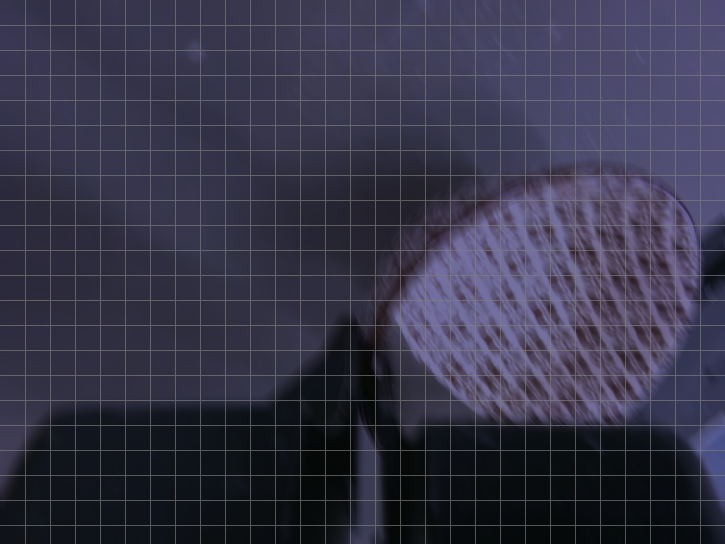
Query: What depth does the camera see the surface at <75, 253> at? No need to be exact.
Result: 0.15 m
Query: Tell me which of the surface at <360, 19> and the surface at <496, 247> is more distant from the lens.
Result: The surface at <496, 247>
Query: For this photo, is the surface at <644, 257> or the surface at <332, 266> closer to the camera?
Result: The surface at <644, 257>
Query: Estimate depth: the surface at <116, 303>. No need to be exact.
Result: 0.16 m
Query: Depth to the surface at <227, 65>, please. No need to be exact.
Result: 0.13 m
